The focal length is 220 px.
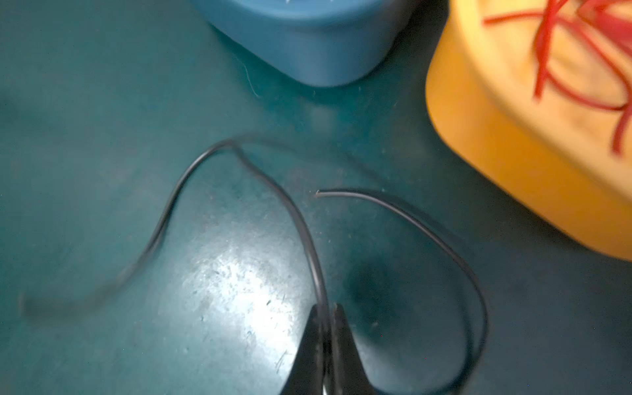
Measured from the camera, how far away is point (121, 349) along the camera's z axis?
13.0 centimetres

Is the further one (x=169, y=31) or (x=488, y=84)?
(x=169, y=31)

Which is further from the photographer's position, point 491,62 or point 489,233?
point 489,233

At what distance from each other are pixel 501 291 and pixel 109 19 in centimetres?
29.5

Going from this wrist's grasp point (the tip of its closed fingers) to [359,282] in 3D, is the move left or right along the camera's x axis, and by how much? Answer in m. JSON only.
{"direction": "right", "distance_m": 0.019}

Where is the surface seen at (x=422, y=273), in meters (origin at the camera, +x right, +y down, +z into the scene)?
(0.052, 0.042, 0.120)

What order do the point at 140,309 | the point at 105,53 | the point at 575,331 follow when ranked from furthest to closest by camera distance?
1. the point at 105,53
2. the point at 140,309
3. the point at 575,331

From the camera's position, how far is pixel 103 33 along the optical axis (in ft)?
0.505

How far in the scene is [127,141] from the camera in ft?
0.471

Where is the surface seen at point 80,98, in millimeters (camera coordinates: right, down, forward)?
(-168, -58, 150)

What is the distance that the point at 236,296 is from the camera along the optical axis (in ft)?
0.417

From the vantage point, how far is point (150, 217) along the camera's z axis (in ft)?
0.449

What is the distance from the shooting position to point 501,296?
116mm

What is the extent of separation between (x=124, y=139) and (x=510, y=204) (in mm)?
235

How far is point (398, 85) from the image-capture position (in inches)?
5.19

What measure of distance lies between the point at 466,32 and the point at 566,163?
0.047 m

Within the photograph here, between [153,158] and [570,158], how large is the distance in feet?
0.643

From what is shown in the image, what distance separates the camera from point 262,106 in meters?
0.138

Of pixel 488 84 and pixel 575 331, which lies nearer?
pixel 488 84

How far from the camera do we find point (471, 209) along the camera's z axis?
0.398 feet

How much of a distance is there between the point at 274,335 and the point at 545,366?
139 millimetres

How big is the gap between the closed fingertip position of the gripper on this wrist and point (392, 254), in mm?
49

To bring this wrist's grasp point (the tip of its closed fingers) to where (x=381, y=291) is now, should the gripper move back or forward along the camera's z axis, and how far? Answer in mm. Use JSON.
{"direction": "forward", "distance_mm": 26}

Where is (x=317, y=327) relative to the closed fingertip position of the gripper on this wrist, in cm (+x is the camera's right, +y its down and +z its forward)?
(-0.2, -0.5, -1.6)

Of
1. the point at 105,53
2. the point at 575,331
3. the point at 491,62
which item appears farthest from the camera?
the point at 105,53

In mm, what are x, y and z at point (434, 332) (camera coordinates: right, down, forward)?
(56, 70, 116)

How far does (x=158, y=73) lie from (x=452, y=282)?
0.217 metres
